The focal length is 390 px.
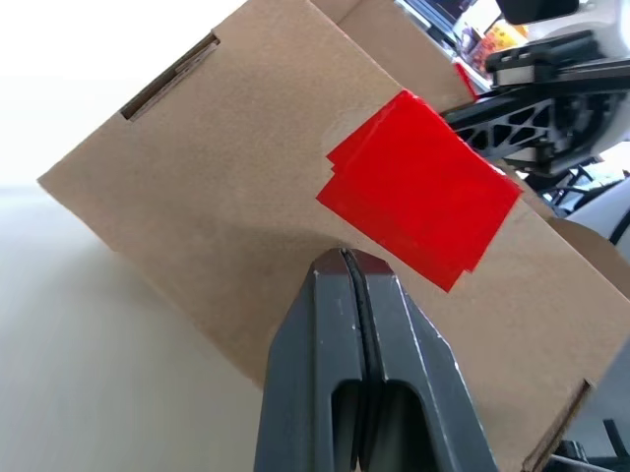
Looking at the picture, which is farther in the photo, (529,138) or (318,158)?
(529,138)

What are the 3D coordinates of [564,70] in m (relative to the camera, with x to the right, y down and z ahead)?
(0.094, -0.063, 0.144)

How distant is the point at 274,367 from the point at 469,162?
0.083 metres

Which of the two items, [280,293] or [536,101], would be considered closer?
[280,293]

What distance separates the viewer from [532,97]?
0.144 m

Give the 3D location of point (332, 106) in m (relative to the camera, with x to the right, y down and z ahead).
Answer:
(0.005, -0.035, 0.106)

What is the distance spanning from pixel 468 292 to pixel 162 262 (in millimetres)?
80

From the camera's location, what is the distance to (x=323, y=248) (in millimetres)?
105

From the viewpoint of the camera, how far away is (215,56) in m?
0.104

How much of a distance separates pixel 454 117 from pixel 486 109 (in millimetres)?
16

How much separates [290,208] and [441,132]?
0.049 metres

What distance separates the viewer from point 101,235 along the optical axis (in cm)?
9.8

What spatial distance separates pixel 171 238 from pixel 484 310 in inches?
3.38

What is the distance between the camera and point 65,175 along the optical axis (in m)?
0.095

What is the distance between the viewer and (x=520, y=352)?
10.6 centimetres

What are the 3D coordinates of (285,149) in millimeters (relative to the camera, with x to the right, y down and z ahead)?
(-8, -23, 105)

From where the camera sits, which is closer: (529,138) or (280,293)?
(280,293)

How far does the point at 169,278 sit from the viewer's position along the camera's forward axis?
9.5 centimetres

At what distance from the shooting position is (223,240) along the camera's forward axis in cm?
10.1

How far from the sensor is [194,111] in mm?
101

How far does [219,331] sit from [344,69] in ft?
0.256
